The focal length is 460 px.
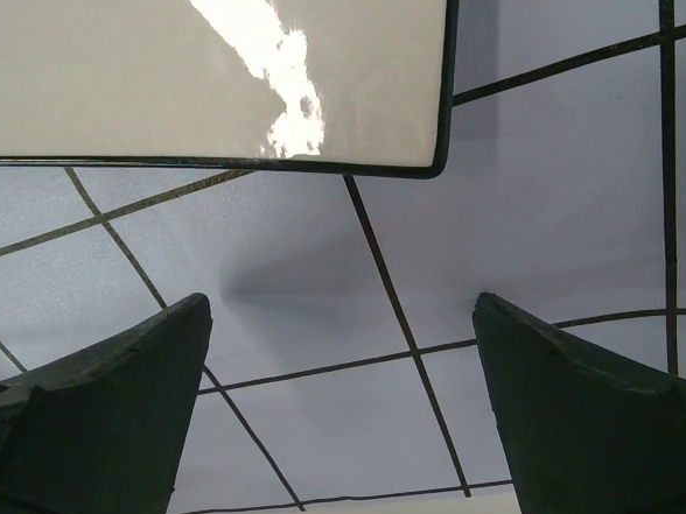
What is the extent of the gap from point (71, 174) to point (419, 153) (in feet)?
0.37

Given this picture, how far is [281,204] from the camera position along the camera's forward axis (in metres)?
0.14

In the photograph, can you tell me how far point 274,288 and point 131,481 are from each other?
0.08 metres

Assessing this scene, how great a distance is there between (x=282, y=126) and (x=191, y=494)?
0.705 feet

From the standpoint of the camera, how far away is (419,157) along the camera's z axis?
0.10 meters

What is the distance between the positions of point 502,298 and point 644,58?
0.07 metres

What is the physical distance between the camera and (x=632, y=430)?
0.07m

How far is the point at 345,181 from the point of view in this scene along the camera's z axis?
13.7 centimetres

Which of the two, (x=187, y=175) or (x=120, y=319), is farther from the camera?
(x=120, y=319)

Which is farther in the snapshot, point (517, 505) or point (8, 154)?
point (517, 505)

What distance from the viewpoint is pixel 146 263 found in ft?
0.53

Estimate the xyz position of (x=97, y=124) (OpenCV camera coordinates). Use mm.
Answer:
(-64, -35, 119)

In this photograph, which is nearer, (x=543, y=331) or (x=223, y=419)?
(x=543, y=331)

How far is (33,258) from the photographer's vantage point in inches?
6.53

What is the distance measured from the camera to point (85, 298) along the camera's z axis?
174 mm

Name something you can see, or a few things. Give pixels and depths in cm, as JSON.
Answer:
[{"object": "cloth", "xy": [554, 204], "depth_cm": 13.2}]

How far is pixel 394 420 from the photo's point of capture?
0.19 meters

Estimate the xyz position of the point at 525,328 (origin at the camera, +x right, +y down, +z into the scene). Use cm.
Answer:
(4.4, 1.7, 11.0)
